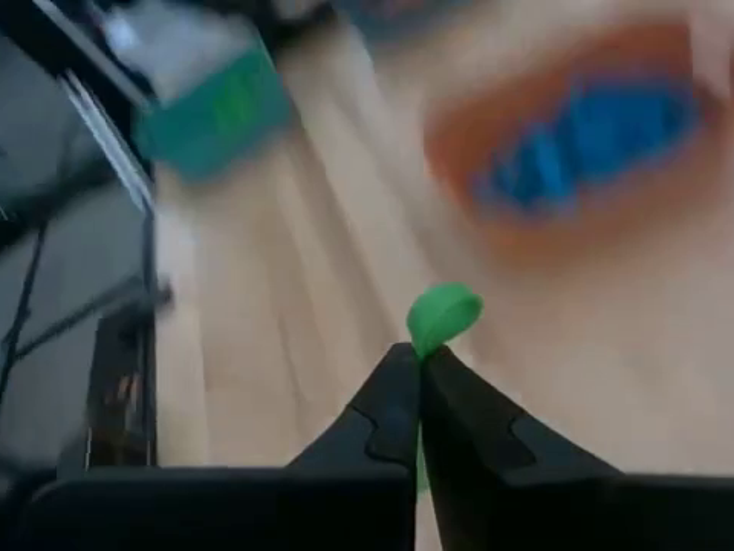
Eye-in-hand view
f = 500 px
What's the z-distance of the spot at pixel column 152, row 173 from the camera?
56.8 cm
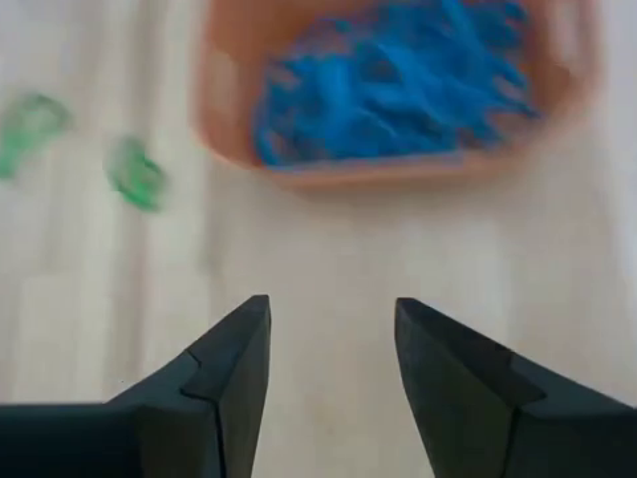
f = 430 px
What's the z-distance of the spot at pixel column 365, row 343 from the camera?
20.5 cm
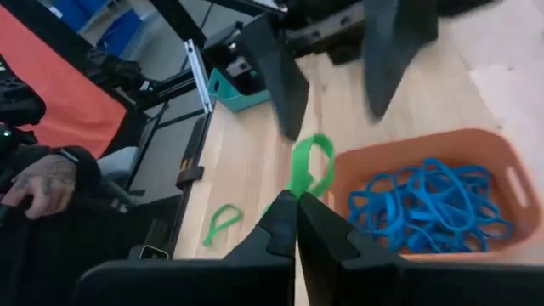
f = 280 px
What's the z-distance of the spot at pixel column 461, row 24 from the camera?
38.0 cm
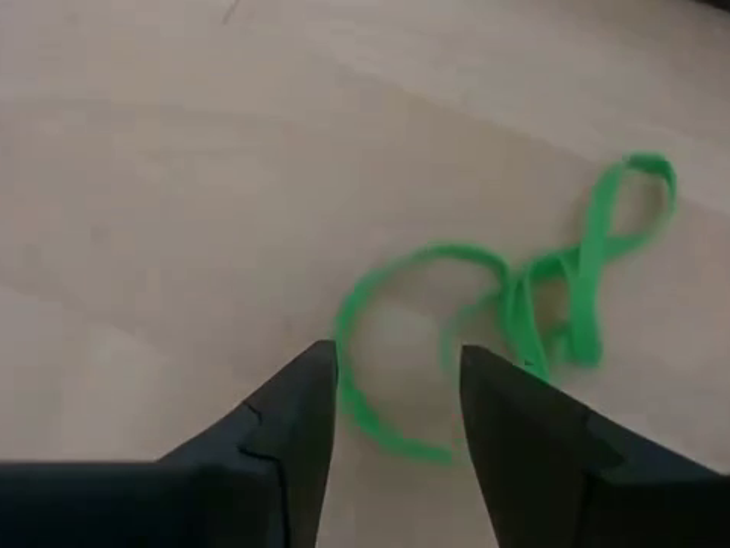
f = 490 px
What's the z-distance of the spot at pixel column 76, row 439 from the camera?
12.8 cm
